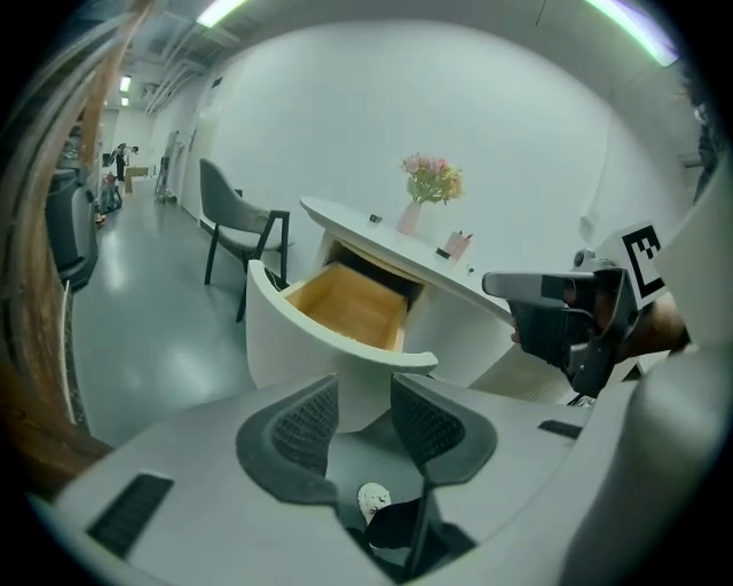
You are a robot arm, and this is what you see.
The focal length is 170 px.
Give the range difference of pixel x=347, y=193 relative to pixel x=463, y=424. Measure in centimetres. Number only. 83.8
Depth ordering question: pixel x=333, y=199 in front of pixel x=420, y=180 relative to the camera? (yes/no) no
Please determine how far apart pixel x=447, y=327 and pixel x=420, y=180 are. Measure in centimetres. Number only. 73.9
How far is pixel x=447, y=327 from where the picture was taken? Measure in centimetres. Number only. 88.9
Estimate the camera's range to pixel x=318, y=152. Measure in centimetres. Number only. 86.5
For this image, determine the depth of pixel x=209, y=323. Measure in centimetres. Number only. 79.7
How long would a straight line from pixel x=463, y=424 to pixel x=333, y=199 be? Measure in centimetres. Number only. 106.7
